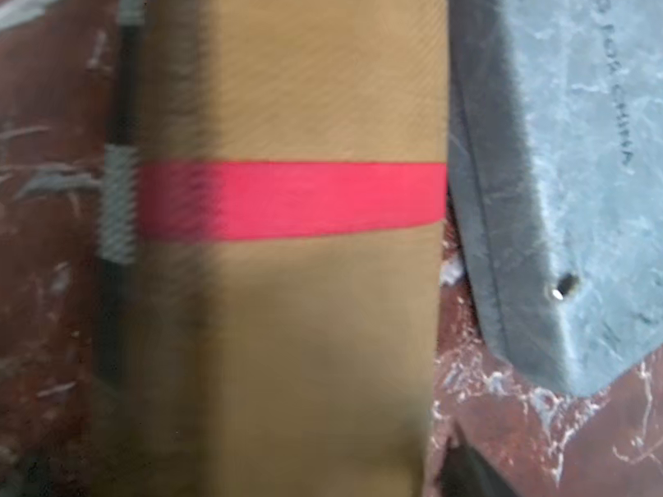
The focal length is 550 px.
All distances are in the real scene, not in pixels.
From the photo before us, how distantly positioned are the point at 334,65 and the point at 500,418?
5.18 inches

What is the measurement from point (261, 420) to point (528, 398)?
0.427 ft

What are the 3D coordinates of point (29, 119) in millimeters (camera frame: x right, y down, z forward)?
(-54, -21, 90)

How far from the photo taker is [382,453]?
3.63 inches

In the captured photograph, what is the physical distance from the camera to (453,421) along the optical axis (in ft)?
0.549

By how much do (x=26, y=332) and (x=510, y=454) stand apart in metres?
0.144

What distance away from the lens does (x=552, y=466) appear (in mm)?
198

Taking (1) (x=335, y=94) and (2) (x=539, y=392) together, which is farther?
(2) (x=539, y=392)

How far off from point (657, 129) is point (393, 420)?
0.111 metres

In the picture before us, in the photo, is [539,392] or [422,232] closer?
[422,232]

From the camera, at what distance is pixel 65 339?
99 millimetres

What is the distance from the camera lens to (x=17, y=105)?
8.8 cm

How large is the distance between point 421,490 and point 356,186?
0.049 meters

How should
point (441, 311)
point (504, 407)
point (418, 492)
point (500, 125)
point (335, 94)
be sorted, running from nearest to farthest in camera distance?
1. point (335, 94)
2. point (418, 492)
3. point (500, 125)
4. point (441, 311)
5. point (504, 407)

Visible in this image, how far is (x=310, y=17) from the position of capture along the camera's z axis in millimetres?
76

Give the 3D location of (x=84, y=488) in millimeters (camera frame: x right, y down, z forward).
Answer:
(-47, 41, 104)

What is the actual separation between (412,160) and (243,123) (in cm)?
2.9

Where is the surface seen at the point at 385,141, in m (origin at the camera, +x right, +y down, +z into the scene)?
(0.008, -0.016, 0.085)

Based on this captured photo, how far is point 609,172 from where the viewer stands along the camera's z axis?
14.5 centimetres

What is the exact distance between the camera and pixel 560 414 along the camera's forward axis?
7.86 inches

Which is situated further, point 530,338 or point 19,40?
point 530,338

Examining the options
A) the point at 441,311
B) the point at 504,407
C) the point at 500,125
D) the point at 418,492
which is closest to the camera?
the point at 418,492

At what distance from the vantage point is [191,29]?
0.227 ft
